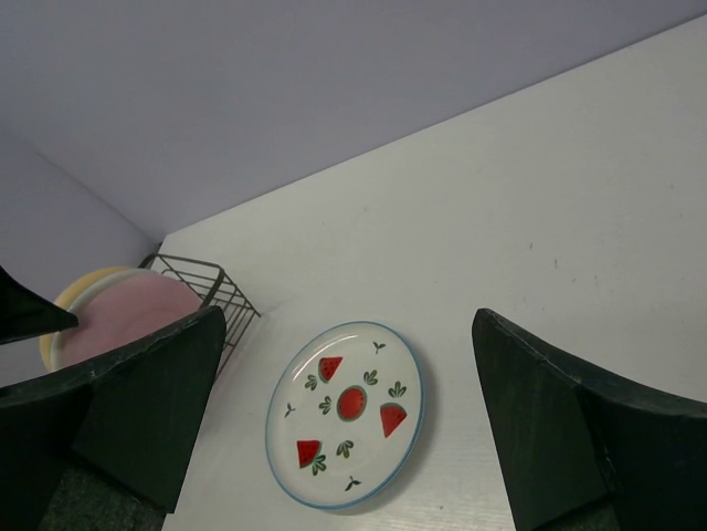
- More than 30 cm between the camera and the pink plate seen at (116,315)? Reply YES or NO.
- YES
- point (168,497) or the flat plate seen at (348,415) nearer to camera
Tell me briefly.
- point (168,497)
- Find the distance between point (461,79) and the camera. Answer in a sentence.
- Point (461,79) sits about 65.7 cm away.
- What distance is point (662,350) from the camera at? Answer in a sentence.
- It's about 36.3 cm away.
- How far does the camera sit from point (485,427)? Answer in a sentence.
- Its depth is about 40.2 cm.
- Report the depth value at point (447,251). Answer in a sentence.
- Its depth is about 54.8 cm.
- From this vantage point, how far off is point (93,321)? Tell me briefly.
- 52.2 cm from the camera.
